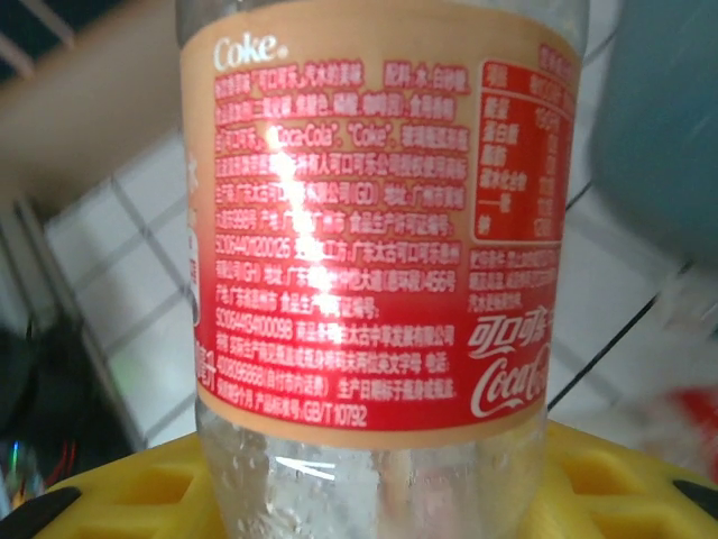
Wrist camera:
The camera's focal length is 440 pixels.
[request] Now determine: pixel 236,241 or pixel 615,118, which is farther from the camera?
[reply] pixel 615,118
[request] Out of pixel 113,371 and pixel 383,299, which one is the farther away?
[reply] pixel 113,371
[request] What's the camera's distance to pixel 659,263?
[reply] 34.7 cm
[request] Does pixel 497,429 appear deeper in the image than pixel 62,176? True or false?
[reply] false
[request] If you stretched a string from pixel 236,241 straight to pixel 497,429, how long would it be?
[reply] 4.2 cm
